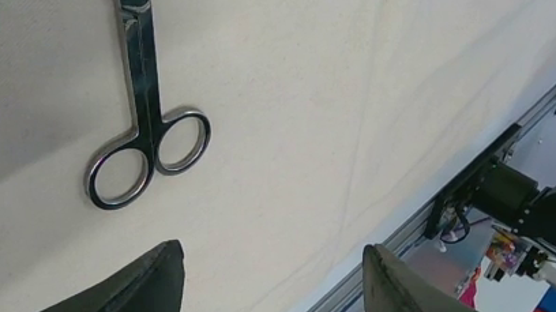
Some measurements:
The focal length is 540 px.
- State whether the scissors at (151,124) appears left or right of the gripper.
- left
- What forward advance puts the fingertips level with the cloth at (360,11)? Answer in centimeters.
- 14.0cm
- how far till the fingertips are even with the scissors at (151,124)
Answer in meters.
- 0.051m
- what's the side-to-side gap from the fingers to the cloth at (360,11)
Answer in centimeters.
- 3.4cm right
